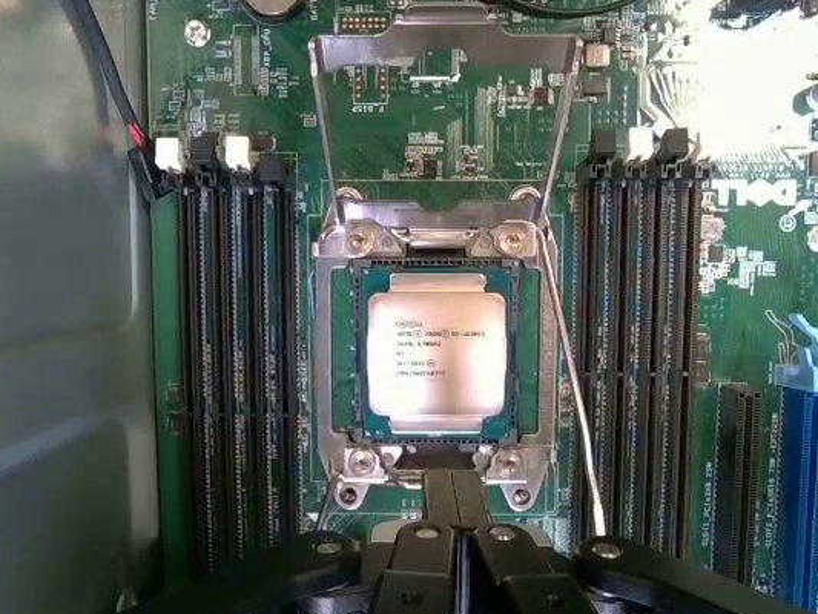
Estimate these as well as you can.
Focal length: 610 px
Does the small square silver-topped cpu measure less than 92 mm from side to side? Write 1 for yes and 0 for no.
1

